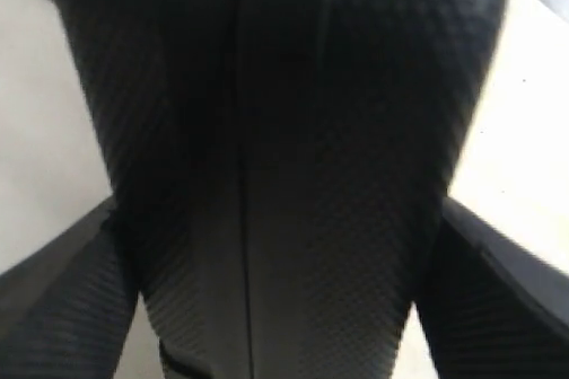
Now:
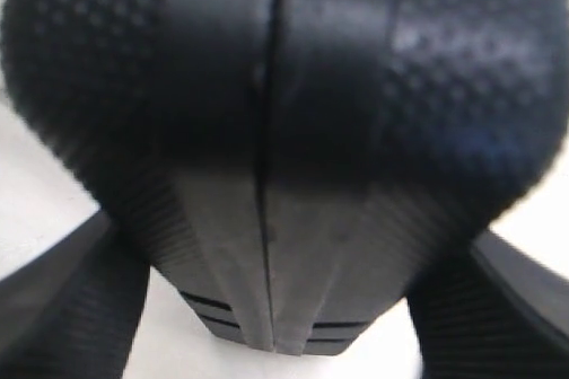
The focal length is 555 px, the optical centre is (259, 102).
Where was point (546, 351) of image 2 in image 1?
on the gripper
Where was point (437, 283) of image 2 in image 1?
on the gripper
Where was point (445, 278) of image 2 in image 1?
on the gripper
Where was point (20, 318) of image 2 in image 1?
on the gripper
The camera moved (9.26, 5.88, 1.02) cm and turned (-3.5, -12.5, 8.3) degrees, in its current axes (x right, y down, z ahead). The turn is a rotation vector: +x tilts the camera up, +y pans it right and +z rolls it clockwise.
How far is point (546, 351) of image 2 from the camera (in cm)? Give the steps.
In image 1: it moves with the camera, so can't triangulate
Depth by eye ≈ 6.4 cm
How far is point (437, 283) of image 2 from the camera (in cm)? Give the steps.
In image 1: it moves with the camera, so can't triangulate
Depth by eye ≈ 10.1 cm
